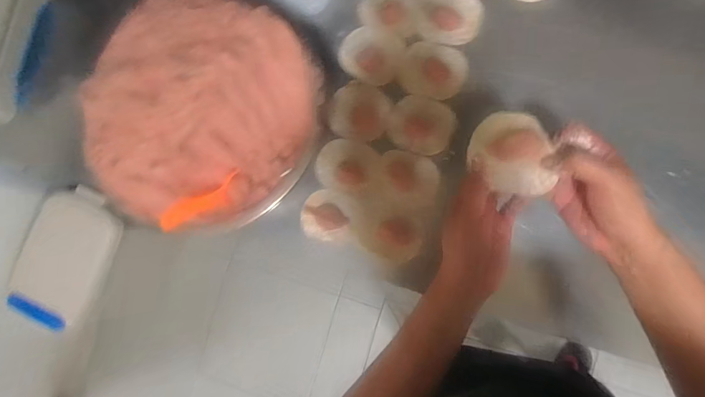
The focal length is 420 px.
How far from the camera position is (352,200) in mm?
547

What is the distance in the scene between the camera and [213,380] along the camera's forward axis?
1.593 meters

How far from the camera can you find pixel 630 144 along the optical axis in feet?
1.674

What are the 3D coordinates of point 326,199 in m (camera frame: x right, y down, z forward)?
(-0.035, 0.001, 0.553)

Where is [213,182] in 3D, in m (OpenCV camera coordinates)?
(-0.159, -0.018, 0.474)

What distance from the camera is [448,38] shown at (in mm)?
557

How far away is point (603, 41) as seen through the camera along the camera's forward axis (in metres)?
0.517

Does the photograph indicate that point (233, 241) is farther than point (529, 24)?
Yes

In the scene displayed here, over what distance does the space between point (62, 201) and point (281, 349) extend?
895 millimetres

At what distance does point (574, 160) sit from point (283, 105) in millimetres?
295

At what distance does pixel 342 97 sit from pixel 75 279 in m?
1.180

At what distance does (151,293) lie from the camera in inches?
57.08

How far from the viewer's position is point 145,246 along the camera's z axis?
1.330m

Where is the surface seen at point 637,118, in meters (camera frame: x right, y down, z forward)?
(0.348, -0.098, 0.509)

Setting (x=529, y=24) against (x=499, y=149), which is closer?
(x=499, y=149)

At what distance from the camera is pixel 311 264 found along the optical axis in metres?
1.427

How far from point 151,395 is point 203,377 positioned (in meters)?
0.193

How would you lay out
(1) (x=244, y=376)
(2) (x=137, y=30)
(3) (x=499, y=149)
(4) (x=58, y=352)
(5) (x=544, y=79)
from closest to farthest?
1. (3) (x=499, y=149)
2. (2) (x=137, y=30)
3. (5) (x=544, y=79)
4. (4) (x=58, y=352)
5. (1) (x=244, y=376)

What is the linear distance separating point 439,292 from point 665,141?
0.360 metres

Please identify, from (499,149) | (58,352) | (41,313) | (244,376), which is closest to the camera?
(499,149)

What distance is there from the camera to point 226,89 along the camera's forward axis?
41.9 centimetres

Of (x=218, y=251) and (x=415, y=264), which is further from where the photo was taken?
(x=218, y=251)

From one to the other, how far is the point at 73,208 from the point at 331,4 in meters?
1.031
